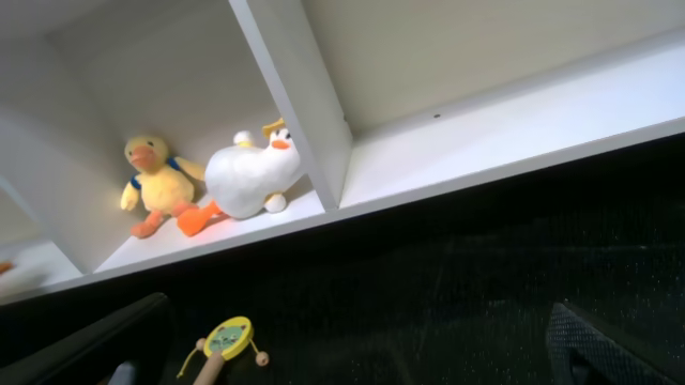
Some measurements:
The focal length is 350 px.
Relative to the camera, the spot at [199, 114] sits at a depth of 454mm.
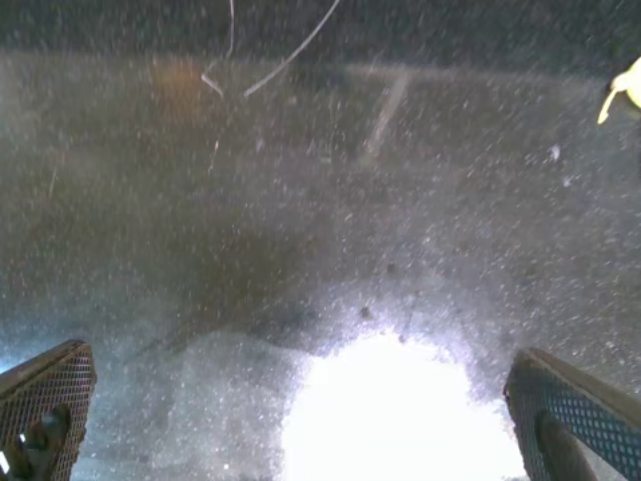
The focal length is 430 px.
Relative to the camera, the spot at [538, 119] sits at a depth of 354mm.
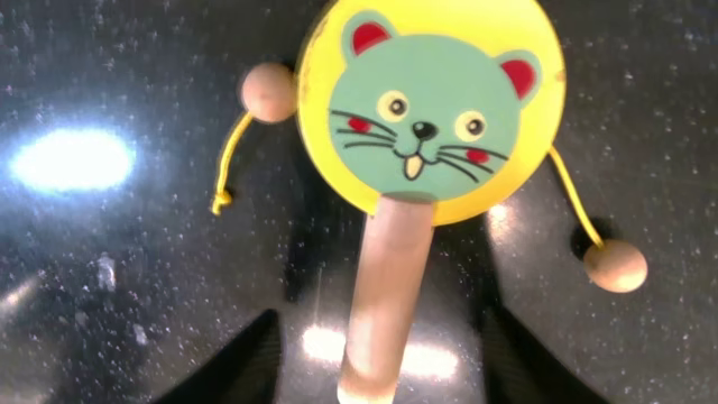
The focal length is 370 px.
Relative to the camera, the spot at [169, 182] sits at a depth of 93mm.
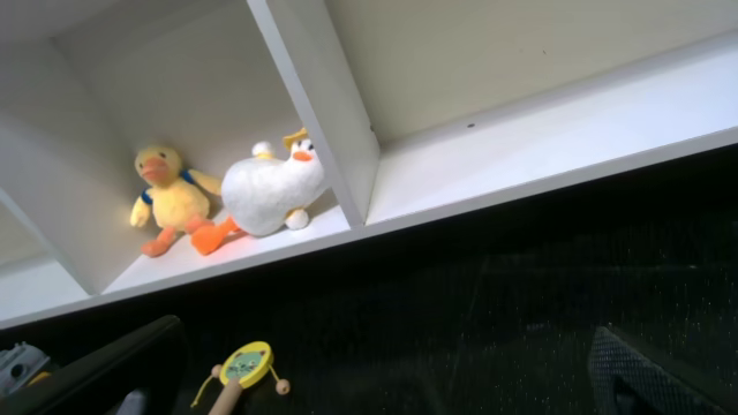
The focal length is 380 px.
Relative to the camera, the spot at [119, 180] sits at a depth of 462mm.
